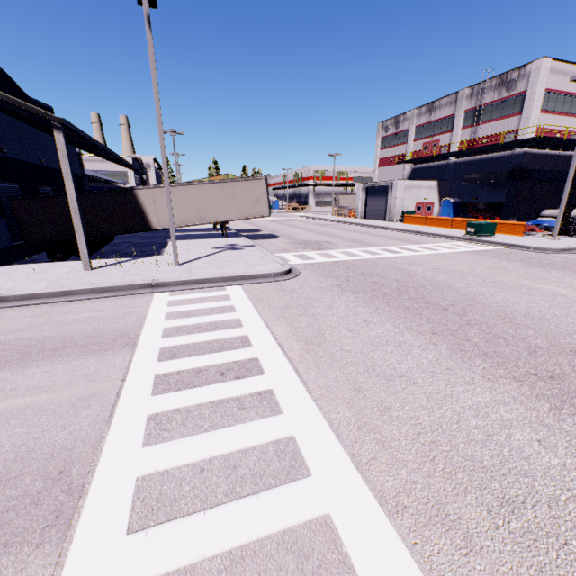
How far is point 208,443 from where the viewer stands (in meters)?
3.70

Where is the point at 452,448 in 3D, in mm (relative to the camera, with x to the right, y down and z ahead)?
(2055, 2010, 3604)

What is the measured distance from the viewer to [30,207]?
55.3 ft

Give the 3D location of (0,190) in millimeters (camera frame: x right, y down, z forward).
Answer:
(-16646, -5653, 16672)

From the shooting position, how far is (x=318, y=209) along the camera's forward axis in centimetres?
7694

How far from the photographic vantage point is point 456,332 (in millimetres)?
6738

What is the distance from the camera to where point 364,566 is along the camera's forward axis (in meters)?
2.45

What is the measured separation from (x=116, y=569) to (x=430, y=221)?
33.2 meters

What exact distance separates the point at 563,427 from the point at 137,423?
5865 mm

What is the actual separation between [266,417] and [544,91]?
127 ft

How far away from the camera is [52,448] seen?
142 inches

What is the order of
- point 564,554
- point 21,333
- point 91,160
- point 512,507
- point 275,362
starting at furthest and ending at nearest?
point 91,160
point 21,333
point 275,362
point 512,507
point 564,554

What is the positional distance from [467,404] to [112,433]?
201 inches

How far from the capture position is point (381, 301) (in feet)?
28.8

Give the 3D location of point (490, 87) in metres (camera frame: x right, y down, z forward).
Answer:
(21.59, -21.40, 30.78)

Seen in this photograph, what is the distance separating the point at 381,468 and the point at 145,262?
12.8 metres

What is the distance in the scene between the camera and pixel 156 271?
37.7ft

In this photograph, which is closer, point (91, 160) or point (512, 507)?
point (512, 507)

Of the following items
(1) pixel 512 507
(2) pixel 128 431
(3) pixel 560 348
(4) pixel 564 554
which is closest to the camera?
(4) pixel 564 554

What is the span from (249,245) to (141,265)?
697 centimetres

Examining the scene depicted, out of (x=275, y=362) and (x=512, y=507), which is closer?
(x=512, y=507)

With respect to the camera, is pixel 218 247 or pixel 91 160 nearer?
pixel 218 247

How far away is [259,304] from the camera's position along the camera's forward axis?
28.1 feet
